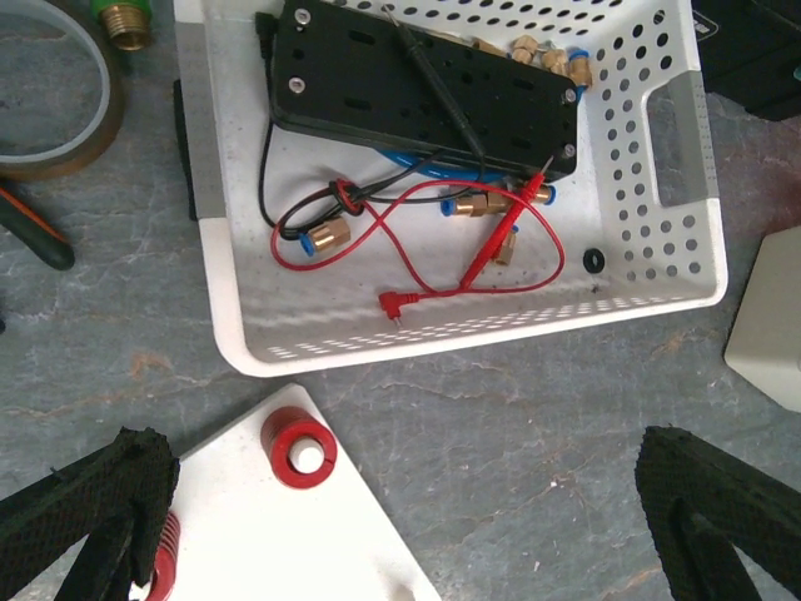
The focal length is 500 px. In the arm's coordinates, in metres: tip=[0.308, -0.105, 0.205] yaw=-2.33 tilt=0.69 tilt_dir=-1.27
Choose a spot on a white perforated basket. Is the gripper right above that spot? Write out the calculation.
White perforated basket: pixel (282, 322)
Where the gripper would land: (307, 434)
Gap right in the picture ~ -0.006 m
Gap up in the picture ~ 0.057 m
Picture right, in the arm's axes = (cos(yaw), sin(yaw)) = (cos(-2.33), sin(-2.33)) = (-0.688, -0.725)
Picture up, in the arm's axes = (-sin(yaw), cos(yaw)) = (0.725, -0.688)
Move = gap right * picture right + gap up * picture up = -0.006 * (-0.688, -0.725) + 0.057 * (0.725, -0.688) = (0.045, -0.035) m
Goal = tip + move = (0.308, -0.105) + (0.045, -0.035) = (0.353, -0.140) m
Distance to move = sqrt(0.045**2 + (-0.035)**2) = 0.057 m
Lined up (within 0.02 m)? 0.057 >= 0.02, so no
